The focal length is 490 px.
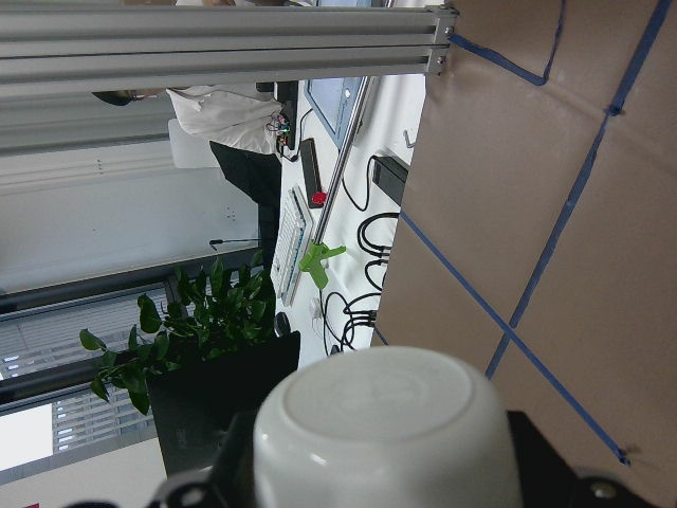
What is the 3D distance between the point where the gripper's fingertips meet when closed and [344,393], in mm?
27

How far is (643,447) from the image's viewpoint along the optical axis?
0.414 m

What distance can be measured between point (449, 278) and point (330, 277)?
0.592m

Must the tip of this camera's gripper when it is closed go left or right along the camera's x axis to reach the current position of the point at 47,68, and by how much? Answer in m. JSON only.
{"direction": "left", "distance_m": 0.239}

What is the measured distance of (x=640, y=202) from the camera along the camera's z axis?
0.375 meters

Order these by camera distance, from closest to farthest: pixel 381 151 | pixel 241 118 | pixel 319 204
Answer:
pixel 381 151, pixel 319 204, pixel 241 118

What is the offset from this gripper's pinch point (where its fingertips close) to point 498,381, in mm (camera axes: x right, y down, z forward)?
(172, 90, 412)

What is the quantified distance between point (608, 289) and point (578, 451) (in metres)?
0.177

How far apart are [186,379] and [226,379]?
0.090m

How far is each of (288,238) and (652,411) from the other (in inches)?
40.99

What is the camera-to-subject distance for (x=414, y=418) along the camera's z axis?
129 millimetres

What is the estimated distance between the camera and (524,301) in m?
0.509

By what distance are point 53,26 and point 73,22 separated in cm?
1.5

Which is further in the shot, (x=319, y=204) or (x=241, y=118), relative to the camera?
(x=241, y=118)

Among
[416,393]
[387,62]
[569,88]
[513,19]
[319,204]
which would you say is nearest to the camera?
[416,393]

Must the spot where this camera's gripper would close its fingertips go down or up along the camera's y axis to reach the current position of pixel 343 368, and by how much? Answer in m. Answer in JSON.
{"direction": "up", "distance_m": 0.021}

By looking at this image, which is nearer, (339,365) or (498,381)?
(339,365)

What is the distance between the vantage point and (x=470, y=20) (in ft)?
1.633

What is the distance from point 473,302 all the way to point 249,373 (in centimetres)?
60.2

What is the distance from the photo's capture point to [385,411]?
0.436 feet

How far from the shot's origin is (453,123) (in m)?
0.554

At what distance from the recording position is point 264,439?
5.21 inches

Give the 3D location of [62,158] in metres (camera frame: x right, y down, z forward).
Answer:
(-1.827, -0.630, 3.230)

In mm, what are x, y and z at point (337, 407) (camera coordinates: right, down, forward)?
(-1, 42, 136)

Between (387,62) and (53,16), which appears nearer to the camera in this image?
(53,16)

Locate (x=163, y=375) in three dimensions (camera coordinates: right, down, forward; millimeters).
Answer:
(-329, 225, 913)

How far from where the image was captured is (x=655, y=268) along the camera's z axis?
37.4 cm
